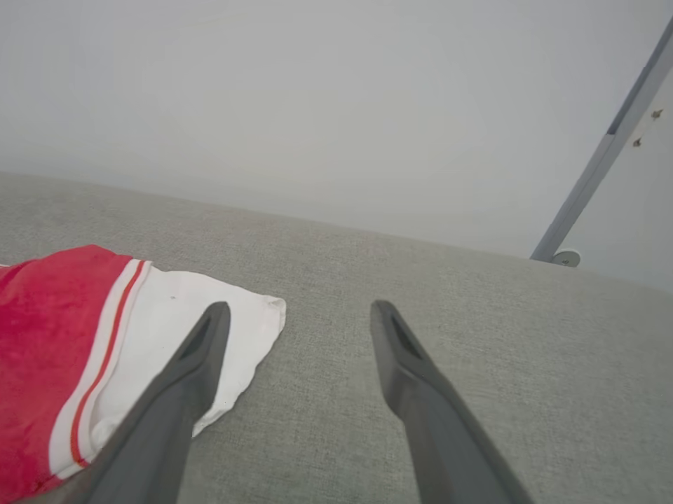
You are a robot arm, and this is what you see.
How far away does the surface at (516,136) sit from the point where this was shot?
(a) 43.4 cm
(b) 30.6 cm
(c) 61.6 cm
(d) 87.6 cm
(a)
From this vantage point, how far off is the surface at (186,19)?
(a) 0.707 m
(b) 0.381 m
(b)
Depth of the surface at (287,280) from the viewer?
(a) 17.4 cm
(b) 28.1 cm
(b)
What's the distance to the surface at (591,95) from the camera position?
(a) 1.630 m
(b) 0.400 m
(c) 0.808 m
(b)
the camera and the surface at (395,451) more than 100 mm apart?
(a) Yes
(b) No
(a)
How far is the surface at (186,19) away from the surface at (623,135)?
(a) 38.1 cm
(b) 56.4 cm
(b)
